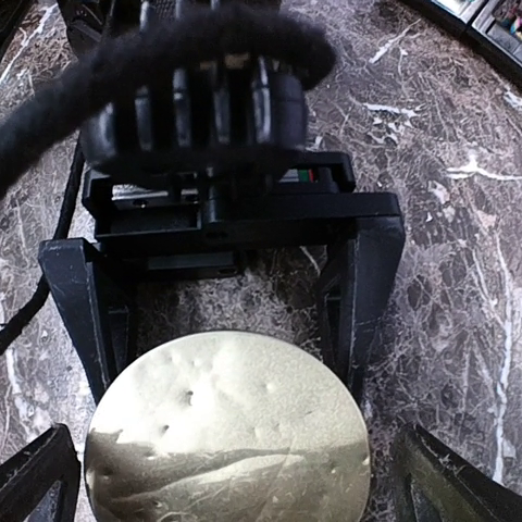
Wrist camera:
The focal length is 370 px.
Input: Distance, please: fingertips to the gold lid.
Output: 8 millimeters
